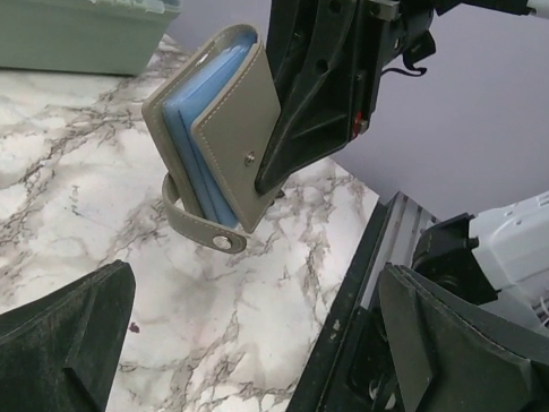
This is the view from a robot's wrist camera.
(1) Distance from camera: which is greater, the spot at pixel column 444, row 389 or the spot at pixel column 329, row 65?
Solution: The spot at pixel column 329, row 65
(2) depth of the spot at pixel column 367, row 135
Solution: About 0.713 m
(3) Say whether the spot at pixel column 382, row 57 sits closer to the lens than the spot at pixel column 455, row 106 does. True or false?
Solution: True
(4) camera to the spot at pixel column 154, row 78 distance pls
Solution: About 0.617 m
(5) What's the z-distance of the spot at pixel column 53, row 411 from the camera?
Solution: About 0.098 m
